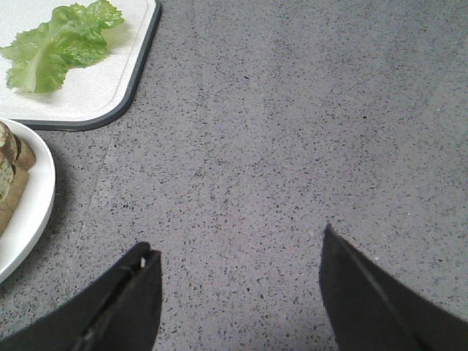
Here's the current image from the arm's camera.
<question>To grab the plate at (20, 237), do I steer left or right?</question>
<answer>My answer: left.</answer>
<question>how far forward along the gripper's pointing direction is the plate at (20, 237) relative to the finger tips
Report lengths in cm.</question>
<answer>Estimated 13.0 cm.</answer>
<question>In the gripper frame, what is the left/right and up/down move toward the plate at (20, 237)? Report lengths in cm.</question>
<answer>Move the gripper 15.7 cm left and 6.9 cm down.</answer>
